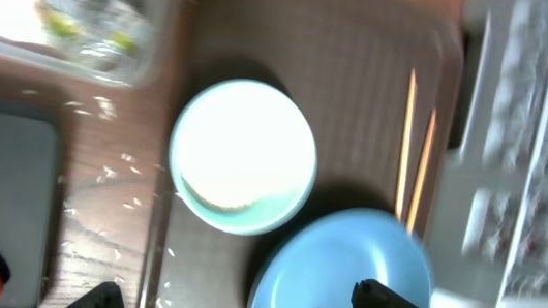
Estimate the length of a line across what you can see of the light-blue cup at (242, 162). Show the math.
Real span ~ 12.2 cm
Opposite edges: (242, 80), (242, 234)
Apparent span = 234 - 80 = 154 px
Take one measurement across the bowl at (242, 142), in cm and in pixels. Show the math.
Real span ~ 12.2 cm
Opposite edges: (242, 80), (242, 234)
Apparent span = 234 - 80 = 154 px
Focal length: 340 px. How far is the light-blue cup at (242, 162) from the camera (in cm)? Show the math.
Distance = focal length * real span / apparent span = 340 * 12.2 / 154 = 26.9 cm
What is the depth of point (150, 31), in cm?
28.0
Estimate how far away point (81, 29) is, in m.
0.183
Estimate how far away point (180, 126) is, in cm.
24.8
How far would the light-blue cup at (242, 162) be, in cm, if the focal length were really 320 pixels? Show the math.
Distance = focal length * real span / apparent span = 320 * 12.2 / 154 = 25.4 cm
